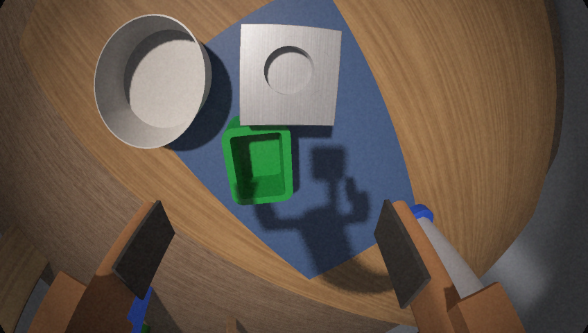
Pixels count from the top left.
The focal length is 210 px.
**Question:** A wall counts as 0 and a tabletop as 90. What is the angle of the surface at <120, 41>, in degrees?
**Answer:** around 6 degrees

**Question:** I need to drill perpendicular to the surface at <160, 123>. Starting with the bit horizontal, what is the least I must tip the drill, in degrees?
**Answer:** around 90 degrees

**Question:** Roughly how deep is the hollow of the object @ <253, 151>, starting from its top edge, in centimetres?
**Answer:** around 4.1 cm

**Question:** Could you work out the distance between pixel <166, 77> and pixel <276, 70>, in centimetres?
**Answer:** around 12.2 cm

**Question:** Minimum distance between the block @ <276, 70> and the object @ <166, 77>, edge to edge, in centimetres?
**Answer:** around 2.8 cm

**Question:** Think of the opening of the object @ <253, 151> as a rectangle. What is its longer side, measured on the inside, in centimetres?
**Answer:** around 6.0 cm

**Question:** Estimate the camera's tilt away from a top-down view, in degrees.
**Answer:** around 28 degrees

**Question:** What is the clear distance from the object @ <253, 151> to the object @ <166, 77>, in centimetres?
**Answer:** around 2.7 cm

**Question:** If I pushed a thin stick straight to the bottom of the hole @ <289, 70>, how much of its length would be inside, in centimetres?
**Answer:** around 0.8 cm

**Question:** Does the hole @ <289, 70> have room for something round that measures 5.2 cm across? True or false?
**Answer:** false

